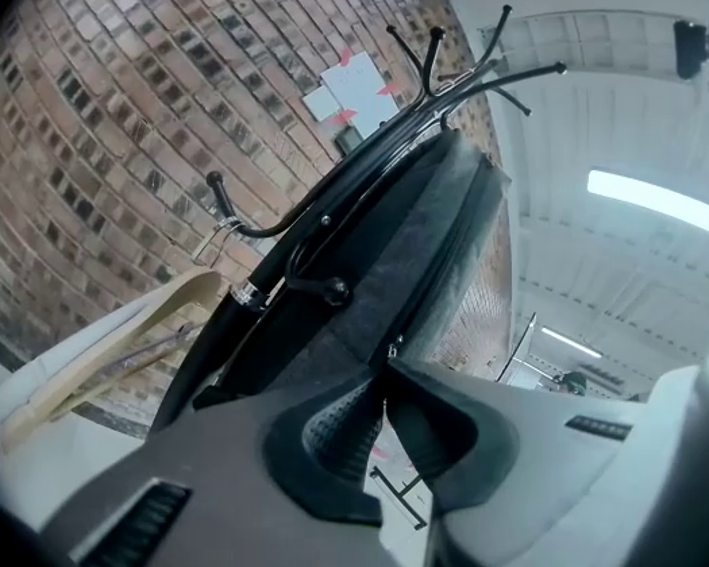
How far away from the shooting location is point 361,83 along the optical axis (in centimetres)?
50.6

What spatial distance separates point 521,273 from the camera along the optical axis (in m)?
2.569

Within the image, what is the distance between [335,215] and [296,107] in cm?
51.1

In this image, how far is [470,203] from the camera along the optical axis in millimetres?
139

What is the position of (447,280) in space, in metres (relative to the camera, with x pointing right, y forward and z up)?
(0.064, 0.131, 0.002)

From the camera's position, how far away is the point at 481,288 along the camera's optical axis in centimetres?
171.0

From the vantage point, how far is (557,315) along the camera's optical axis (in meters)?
2.613

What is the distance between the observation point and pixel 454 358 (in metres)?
2.019

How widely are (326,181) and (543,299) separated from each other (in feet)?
13.056

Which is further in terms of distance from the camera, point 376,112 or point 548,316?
point 548,316

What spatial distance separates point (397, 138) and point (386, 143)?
2.0 centimetres

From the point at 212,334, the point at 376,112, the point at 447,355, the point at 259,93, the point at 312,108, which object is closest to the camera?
the point at 212,334

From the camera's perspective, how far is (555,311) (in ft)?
8.396

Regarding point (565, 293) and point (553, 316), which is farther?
point (553, 316)

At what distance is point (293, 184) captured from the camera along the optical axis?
0.572m

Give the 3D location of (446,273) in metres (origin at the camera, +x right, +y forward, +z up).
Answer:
(0.063, 0.131, 0.006)

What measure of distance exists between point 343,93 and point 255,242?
0.550 meters

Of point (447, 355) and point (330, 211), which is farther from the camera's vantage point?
point (447, 355)

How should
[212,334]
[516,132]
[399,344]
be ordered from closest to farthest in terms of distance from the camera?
[399,344] → [212,334] → [516,132]

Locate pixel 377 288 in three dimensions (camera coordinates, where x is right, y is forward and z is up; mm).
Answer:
(16, 140, -3)

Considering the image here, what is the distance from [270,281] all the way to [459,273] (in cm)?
19.8

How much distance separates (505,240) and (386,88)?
180.5 centimetres

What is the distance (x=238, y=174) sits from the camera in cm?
48.8
